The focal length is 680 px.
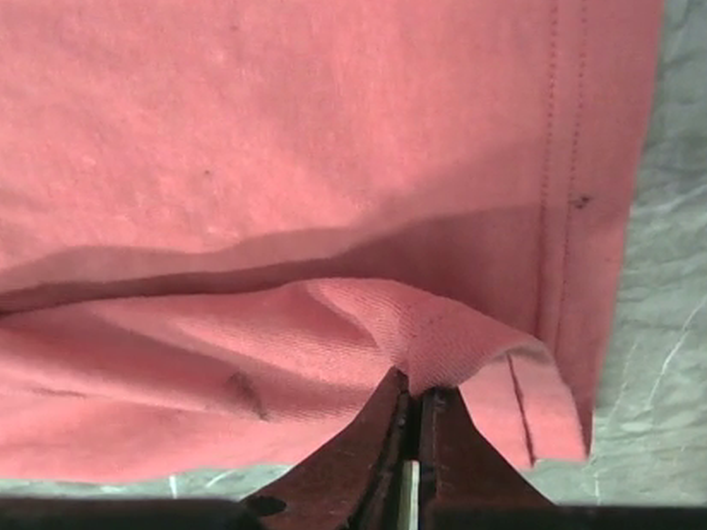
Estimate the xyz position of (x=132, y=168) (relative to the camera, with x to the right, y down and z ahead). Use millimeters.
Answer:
(-51, -22, 166)

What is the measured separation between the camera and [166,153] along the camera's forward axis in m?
0.16

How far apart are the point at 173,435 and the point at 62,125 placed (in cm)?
10.7

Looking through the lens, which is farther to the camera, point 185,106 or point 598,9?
point 185,106

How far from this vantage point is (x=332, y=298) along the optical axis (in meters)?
0.17

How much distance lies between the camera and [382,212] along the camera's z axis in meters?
0.17

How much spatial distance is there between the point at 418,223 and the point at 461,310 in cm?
2.5

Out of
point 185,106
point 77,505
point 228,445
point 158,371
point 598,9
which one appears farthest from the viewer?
point 228,445

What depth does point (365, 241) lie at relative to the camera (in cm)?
17.1

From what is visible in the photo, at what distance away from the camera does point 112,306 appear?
0.20 metres

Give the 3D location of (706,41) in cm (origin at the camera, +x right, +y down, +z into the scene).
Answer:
(7.0, -4.5, 12.7)

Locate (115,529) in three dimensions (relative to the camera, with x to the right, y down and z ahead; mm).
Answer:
(-12, 13, 34)

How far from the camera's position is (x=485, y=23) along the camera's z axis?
0.432ft

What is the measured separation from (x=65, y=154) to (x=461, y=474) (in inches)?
4.97

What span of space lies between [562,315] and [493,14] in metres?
0.08

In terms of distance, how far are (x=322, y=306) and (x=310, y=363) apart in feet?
0.06

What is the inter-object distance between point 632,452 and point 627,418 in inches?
0.78

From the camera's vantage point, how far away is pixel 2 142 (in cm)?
16.7

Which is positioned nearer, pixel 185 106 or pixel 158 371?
pixel 185 106

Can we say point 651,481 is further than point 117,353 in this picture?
Yes

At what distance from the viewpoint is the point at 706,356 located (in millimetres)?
182

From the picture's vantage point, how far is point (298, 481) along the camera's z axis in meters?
0.08

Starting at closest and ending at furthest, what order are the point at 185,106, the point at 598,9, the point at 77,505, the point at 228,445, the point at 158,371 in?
the point at 77,505 < the point at 598,9 < the point at 185,106 < the point at 158,371 < the point at 228,445
